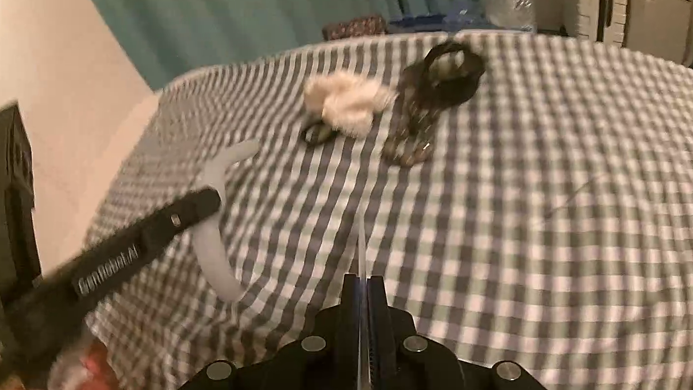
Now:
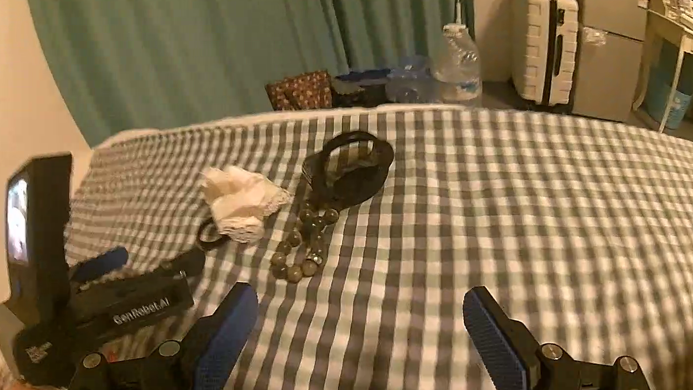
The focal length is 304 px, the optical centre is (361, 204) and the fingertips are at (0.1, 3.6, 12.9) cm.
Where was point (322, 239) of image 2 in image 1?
[428, 133]
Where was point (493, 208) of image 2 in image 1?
[572, 112]
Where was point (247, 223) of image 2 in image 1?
[359, 117]
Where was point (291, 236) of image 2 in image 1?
[398, 131]
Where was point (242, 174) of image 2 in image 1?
[349, 78]
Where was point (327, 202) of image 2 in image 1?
[430, 102]
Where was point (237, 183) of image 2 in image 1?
[346, 85]
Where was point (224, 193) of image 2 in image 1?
[333, 94]
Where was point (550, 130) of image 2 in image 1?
[612, 58]
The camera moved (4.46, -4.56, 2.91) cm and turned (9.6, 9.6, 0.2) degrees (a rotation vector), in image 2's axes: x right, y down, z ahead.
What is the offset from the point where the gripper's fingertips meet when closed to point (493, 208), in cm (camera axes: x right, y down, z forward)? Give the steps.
Same point in image 1: (572, 112)
Lens distortion: too large to triangulate
Estimated depth ≈ 22.2 cm
Right of the camera ≈ 10.3 cm
Down from the camera ≈ 0.3 cm
From the fingertips = (right, down, depth) - fingertips = (10.3, 0.3, 22.2) - (0.1, 3.6, 12.9) = (10.2, -3.3, 9.3) cm
Would closing now pinch that exact spot? no
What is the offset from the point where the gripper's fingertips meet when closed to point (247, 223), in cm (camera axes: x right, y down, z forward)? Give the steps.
Same point in image 1: (359, 117)
Lens distortion: too large to triangulate
Estimated depth ≈ 22.8 cm
Right of the camera ≈ -9.0 cm
Down from the camera ≈ 1.5 cm
From the fingertips = (right, down, depth) - fingertips = (-9.0, 1.5, 22.8) - (0.1, 3.6, 12.9) = (-9.1, -2.1, 9.9) cm
Would closing now pinch that exact spot? no
